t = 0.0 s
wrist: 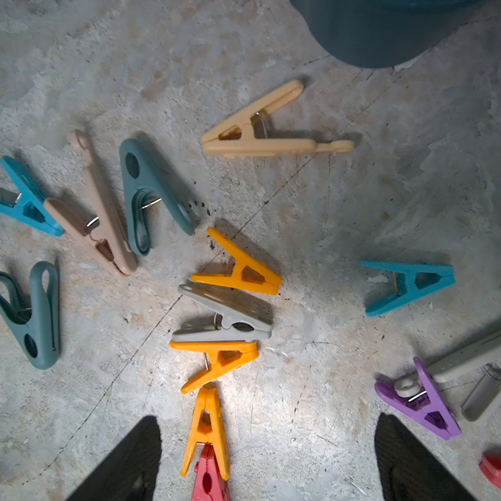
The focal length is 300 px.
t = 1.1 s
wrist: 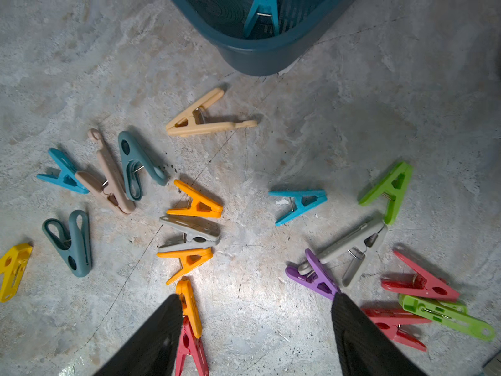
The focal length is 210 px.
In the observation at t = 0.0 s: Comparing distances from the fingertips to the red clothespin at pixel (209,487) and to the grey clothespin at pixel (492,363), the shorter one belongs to the red clothespin.
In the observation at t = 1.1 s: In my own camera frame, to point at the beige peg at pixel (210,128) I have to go up.
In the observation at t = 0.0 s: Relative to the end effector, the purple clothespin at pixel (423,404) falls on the right.
